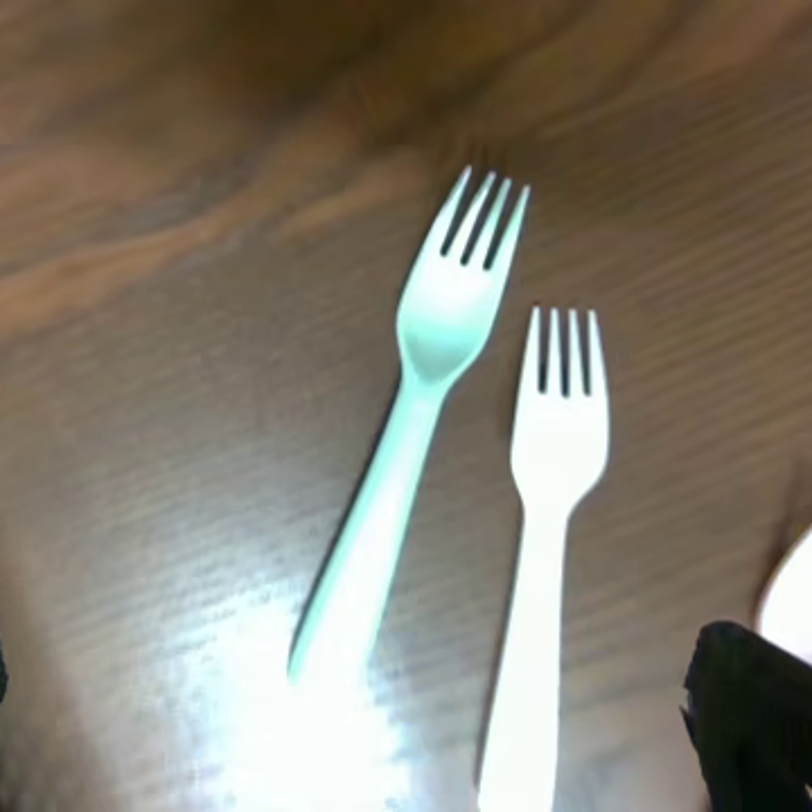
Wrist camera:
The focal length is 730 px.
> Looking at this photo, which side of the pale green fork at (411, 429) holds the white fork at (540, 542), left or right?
right
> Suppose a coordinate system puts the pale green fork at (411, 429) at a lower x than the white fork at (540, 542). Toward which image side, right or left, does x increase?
right
